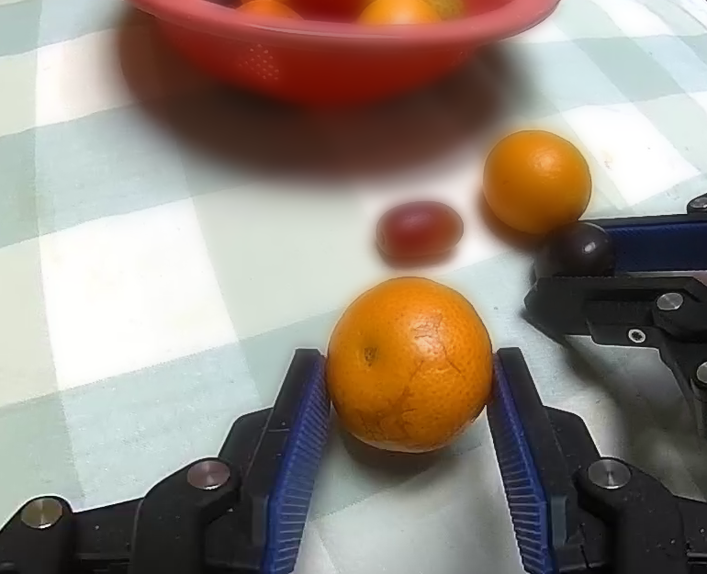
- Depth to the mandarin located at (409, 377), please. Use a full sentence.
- The camera depth at the mandarin located at (409, 377) is 4.3 inches.
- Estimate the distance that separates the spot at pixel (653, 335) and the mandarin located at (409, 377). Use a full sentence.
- The segment joining the spot at pixel (653, 335) and the mandarin located at (409, 377) has a length of 2.7 inches.
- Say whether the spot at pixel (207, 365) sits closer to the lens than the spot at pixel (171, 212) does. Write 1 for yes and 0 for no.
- 1
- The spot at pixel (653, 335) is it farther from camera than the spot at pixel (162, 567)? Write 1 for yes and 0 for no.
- 1
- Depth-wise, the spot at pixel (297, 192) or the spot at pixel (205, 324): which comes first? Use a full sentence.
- The nearer to the camera, of the spot at pixel (297, 192) and the spot at pixel (205, 324), is the spot at pixel (205, 324).
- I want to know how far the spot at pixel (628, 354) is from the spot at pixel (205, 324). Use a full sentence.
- A straight line from the spot at pixel (628, 354) to the spot at pixel (205, 324) would be 5.3 inches long.
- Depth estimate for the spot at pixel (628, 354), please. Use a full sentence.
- From the lens, the spot at pixel (628, 354) is about 6.7 inches away.
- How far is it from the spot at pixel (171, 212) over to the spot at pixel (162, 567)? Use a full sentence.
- A string stretched from the spot at pixel (171, 212) to the spot at pixel (162, 567) would measure 5.2 inches.
